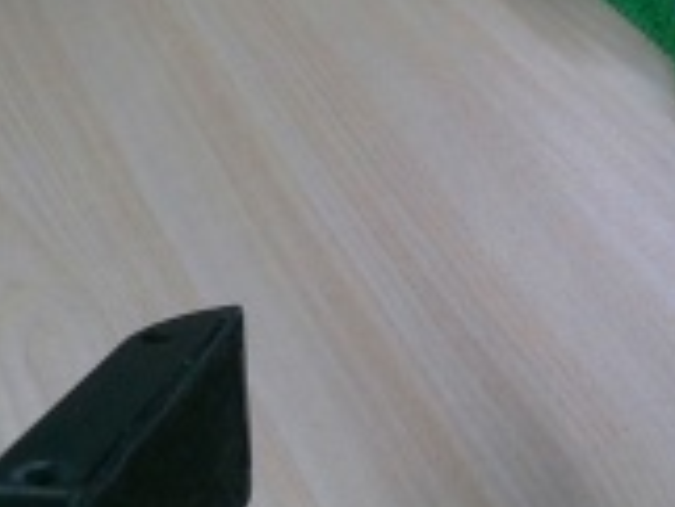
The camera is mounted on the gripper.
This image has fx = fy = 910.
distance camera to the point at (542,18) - 23 centimeters.
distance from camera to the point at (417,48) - 23 centimeters.
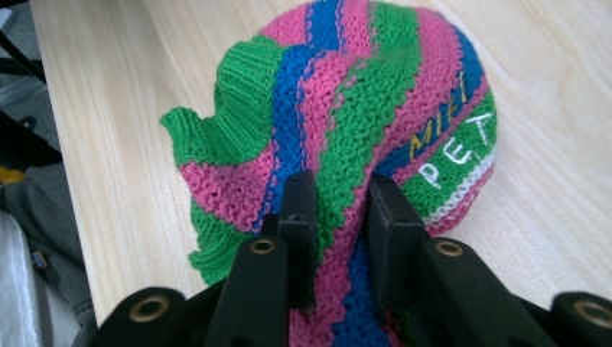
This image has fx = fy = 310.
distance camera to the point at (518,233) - 13 centimeters.
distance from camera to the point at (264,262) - 6 centimeters.
